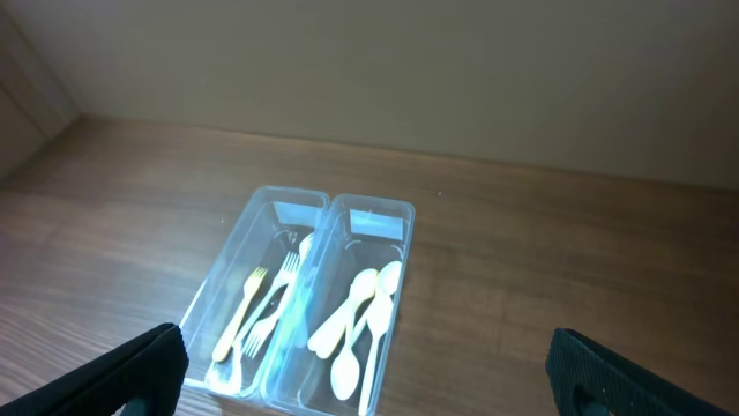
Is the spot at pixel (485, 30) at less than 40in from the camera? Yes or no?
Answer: yes
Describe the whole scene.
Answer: Two clear plastic bins sit side by side on a brown wood-grain surface in front of a plain pale wall. The left bin holds forks along with other pale utensils, and the right one holds spoons. Dark gripper fingers reach in from the lower left and lower right.
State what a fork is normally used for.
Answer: A fork is normally used for picking up and eating food.
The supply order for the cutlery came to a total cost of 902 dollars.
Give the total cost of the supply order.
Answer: 902 dollars
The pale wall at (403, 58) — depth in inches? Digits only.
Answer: 25.5
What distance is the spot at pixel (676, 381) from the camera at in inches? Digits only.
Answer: 18.7
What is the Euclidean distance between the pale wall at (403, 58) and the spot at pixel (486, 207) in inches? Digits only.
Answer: 11.9
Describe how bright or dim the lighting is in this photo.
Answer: The lighting is fairly dim, with the right side of the scene darker than the left.
